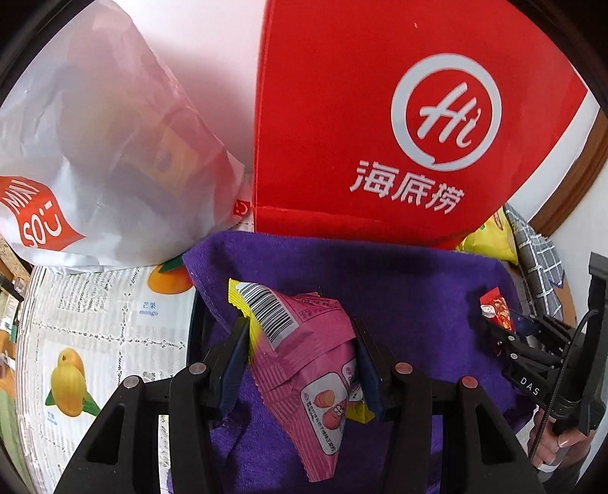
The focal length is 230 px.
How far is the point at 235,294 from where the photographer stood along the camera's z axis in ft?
0.412

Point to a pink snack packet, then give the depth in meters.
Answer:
(304, 365), 0.090 meters

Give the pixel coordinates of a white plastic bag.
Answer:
(87, 160)

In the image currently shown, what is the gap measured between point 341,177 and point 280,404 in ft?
0.445

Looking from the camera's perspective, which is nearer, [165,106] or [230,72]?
[165,106]

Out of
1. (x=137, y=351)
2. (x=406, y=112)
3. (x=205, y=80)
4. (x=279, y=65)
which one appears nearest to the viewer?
(x=279, y=65)

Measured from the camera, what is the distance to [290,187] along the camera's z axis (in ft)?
0.499

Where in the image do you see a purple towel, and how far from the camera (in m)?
(399, 289), 0.202 m

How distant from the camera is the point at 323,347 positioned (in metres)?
0.094

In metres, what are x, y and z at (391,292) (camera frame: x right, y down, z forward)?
(0.083, 0.026, 0.199)

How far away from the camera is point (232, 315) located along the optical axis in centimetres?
15.1

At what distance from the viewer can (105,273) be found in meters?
0.163

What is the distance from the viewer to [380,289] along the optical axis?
19.9cm

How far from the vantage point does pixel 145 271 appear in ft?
0.565

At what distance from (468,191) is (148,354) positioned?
0.280 meters

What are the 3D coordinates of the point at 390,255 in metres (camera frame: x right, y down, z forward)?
(0.077, -0.008, 0.189)

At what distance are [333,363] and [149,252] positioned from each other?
0.150m

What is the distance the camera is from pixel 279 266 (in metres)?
0.181

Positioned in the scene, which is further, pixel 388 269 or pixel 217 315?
pixel 388 269

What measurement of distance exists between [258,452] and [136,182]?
0.185m
